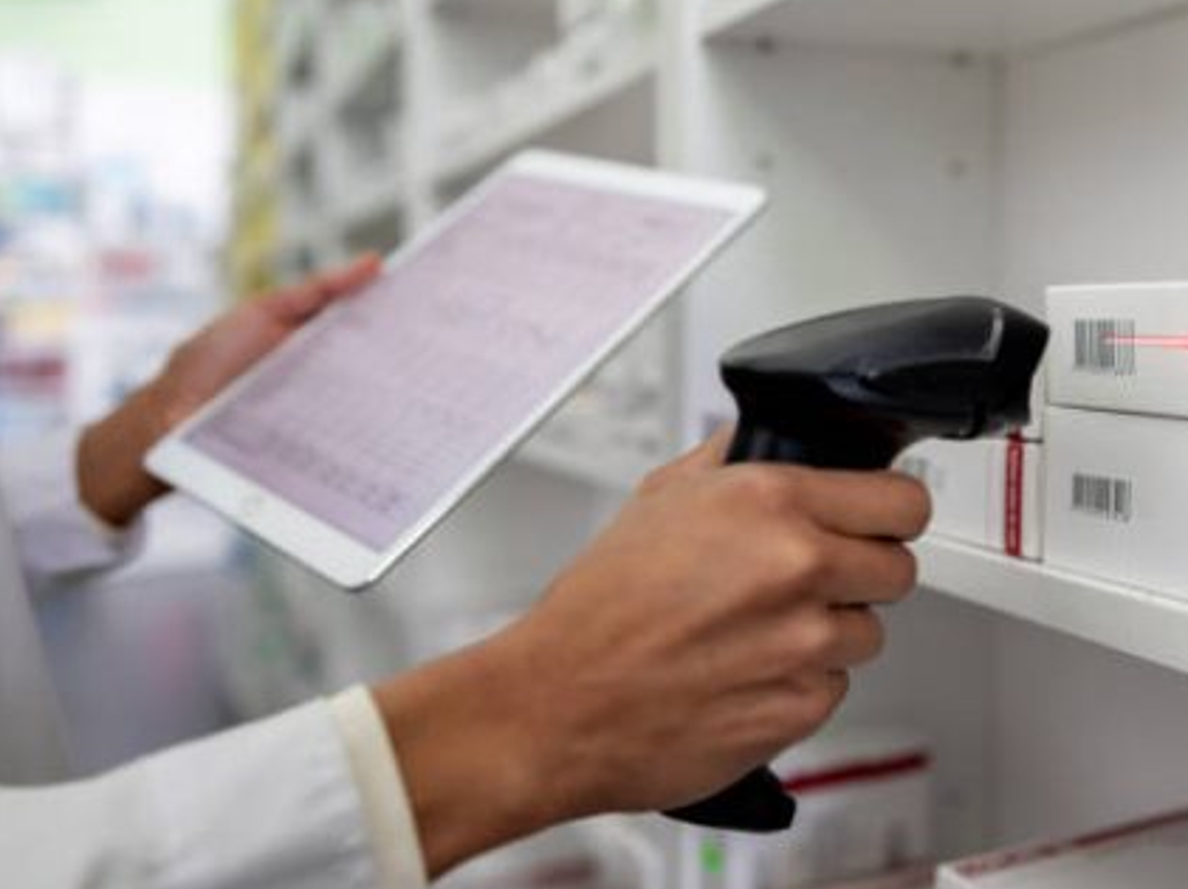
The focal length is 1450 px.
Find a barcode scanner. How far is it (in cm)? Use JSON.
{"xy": [870, 427], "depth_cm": 44.4}
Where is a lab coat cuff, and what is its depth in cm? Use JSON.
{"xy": [385, 819], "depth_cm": 43.4}
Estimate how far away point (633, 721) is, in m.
0.43
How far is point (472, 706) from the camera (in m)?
0.44
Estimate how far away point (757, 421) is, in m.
0.47
